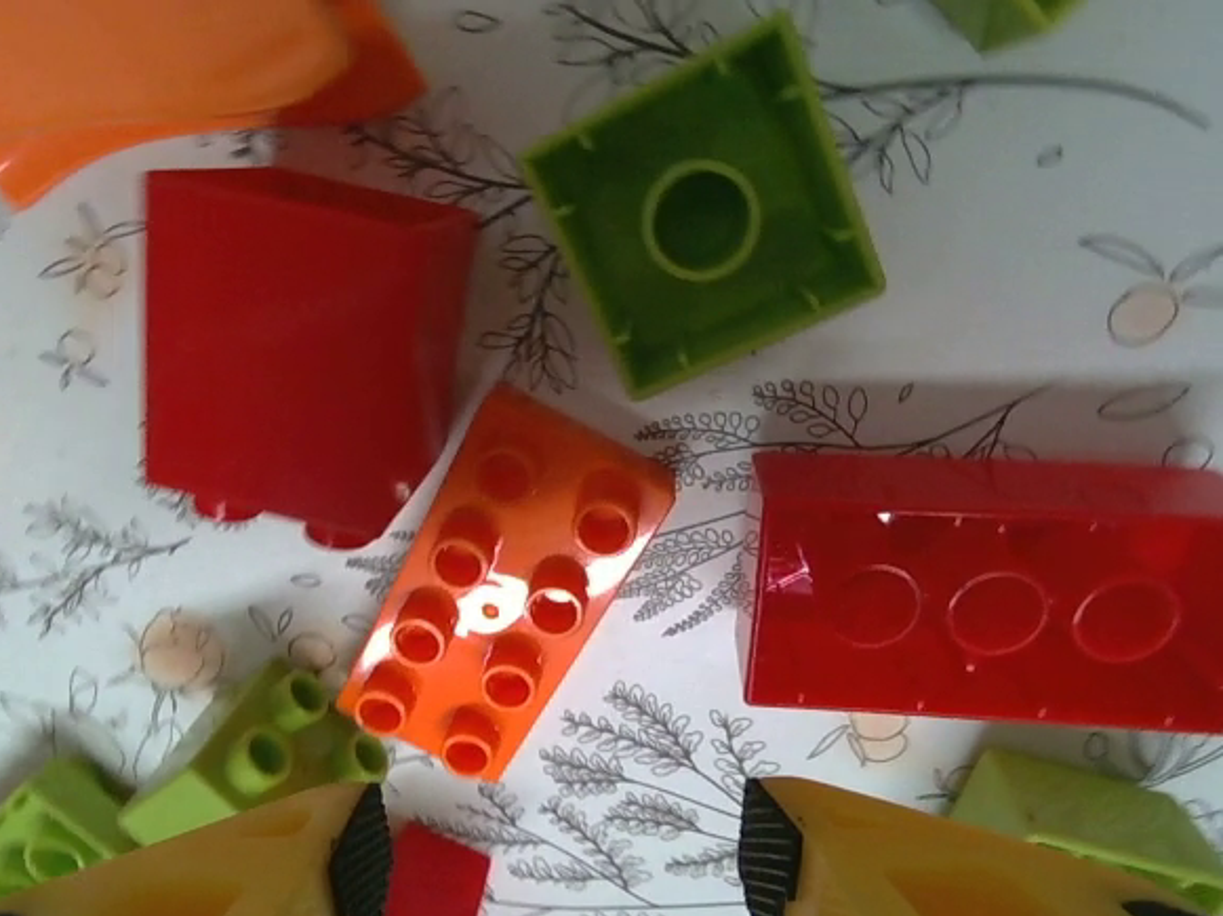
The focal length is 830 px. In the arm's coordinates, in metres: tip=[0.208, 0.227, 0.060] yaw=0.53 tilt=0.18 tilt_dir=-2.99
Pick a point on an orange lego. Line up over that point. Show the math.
Orange lego: at (546, 510)
Spot straight below the gripper: (603, 640)
Error right in the picture ≈ -0.008 m
Error up in the picture ≈ 0.022 m
Picture right, in the arm's axes = (cos(yaw), sin(yaw)) = (cos(0.53), sin(0.53)) = (0.863, 0.506)
Picture up, in the arm's axes = (-sin(yaw), cos(yaw)) = (-0.506, 0.863)
Move = error right × picture right + error up × picture up = -0.008 × (0.863, 0.506) + 0.022 × (-0.506, 0.863) = (-0.018, 0.015) m
Goal = tip + move = (0.208, 0.227) + (-0.018, 0.015) = (0.190, 0.242) m
Length of the move = √((-0.018)² + 0.015²) = 0.023 m
Lined up before moving (within 0.02 m)? 0.023 ≥ 0.02, so no
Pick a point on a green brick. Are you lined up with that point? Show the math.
Green brick: at (702, 205)
Spot straight below the gripper: (603, 640)
Error right in the picture ≈ 0.013 m
Error up in the picture ≈ 0.064 m
Picture right, in the arm's axes = (cos(yaw), sin(yaw)) = (cos(0.53), sin(0.53)) = (0.863, 0.506)
Picture up, in the arm's axes = (-sin(yaw), cos(yaw)) = (-0.506, 0.863)
Move = error right × picture right + error up × picture up = 0.013 × (0.863, 0.506) + 0.064 × (-0.506, 0.863) = (-0.021, 0.062) m
Goal = tip + move = (0.208, 0.227) + (-0.021, 0.062) = (0.187, 0.289) m
Length of the move = √((-0.021)² + 0.062²) = 0.065 m
Lined up (within 0.02 m)? 0.065 ≥ 0.02, so no
